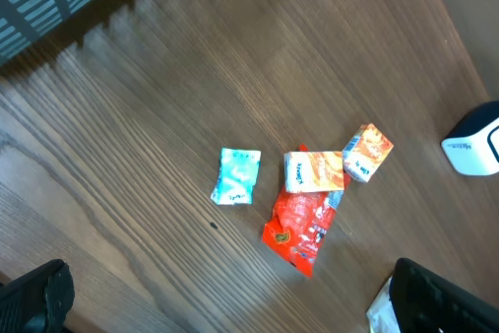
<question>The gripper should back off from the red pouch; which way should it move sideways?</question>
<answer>left</answer>
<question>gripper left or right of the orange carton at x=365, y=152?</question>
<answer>left</answer>
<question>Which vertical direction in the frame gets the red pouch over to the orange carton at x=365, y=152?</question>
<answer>up</answer>
